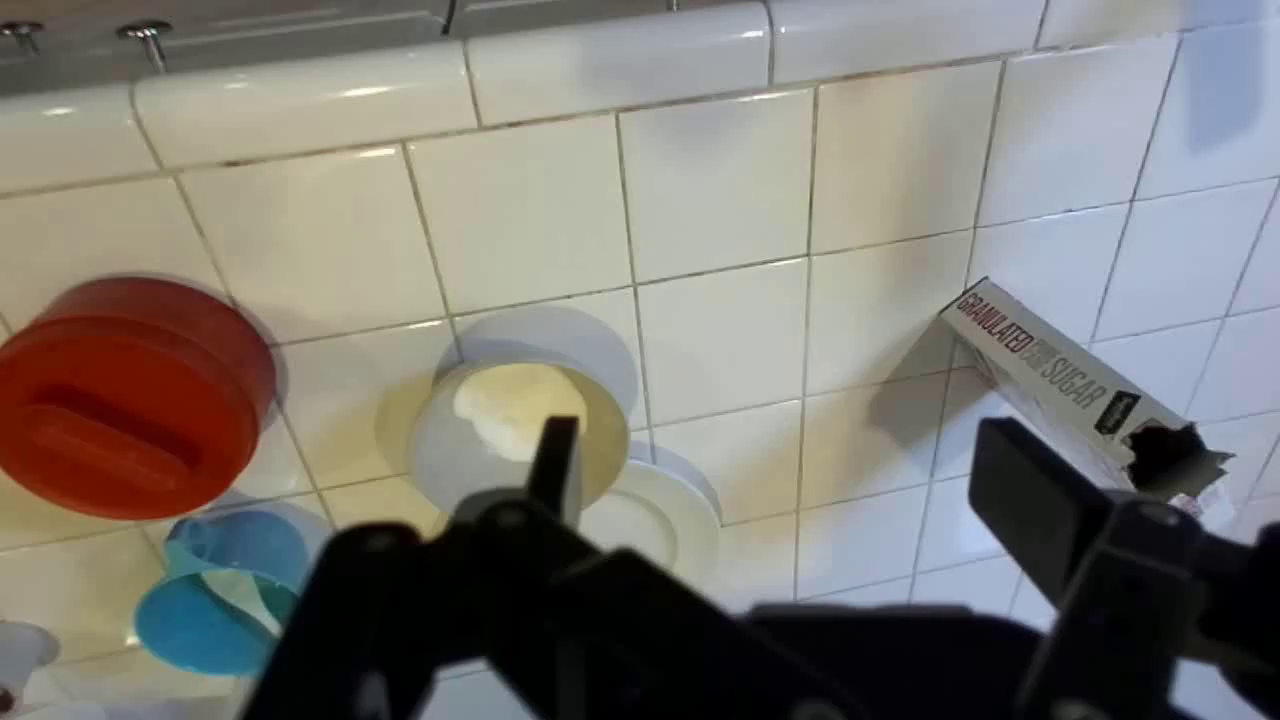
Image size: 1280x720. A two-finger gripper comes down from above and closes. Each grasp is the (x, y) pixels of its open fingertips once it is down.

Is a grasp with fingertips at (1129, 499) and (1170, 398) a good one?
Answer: Yes

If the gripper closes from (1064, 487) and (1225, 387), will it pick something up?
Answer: Yes

